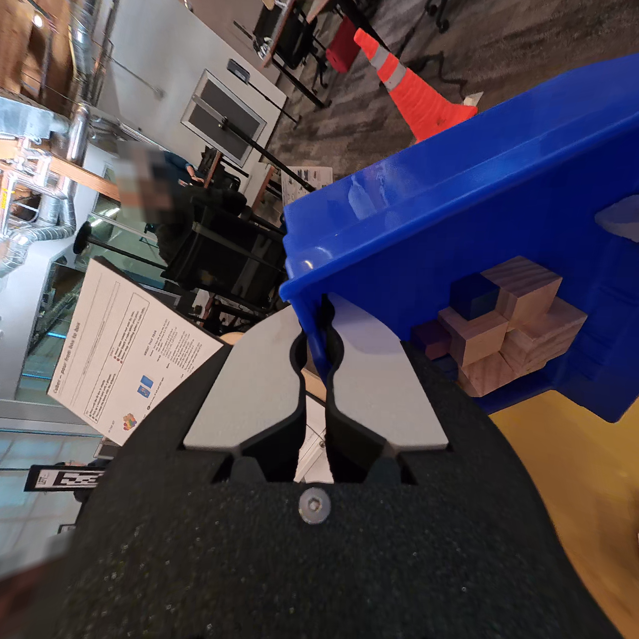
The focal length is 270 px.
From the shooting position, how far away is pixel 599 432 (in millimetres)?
275

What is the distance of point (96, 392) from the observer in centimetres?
45.7

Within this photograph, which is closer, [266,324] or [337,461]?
[266,324]

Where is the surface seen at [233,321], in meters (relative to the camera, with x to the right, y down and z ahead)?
(-1.045, 0.030, 3.256)

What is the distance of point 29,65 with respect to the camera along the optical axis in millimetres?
3609

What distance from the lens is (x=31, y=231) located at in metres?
3.784

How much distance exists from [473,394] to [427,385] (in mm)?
202

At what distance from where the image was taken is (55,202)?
13.351ft

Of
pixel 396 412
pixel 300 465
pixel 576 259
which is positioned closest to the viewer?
pixel 396 412

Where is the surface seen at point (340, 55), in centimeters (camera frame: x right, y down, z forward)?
(25.3, -310.8, 315.9)

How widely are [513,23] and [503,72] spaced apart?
31.5cm

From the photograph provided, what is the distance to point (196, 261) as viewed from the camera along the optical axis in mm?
1393

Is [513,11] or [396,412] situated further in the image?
[513,11]

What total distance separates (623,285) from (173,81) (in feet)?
22.634

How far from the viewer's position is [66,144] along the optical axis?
3.805 meters

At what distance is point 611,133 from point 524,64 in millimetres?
1911

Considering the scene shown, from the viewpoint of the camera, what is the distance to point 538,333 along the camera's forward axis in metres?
0.203
